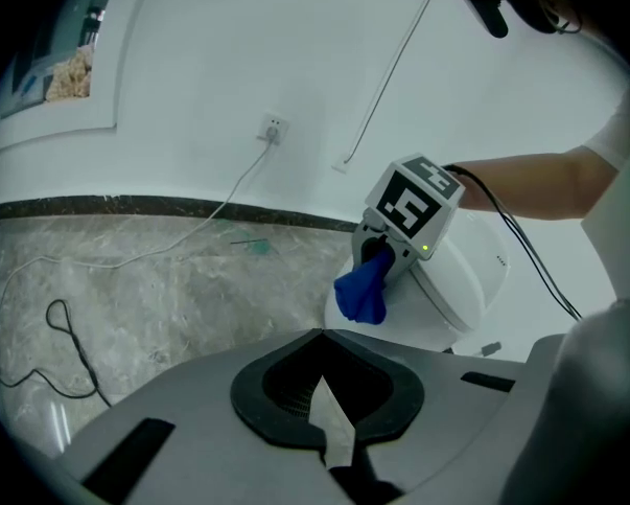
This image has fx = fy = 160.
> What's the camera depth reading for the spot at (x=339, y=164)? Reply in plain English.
Around 64.6 cm.
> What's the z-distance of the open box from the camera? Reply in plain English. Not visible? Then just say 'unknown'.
unknown
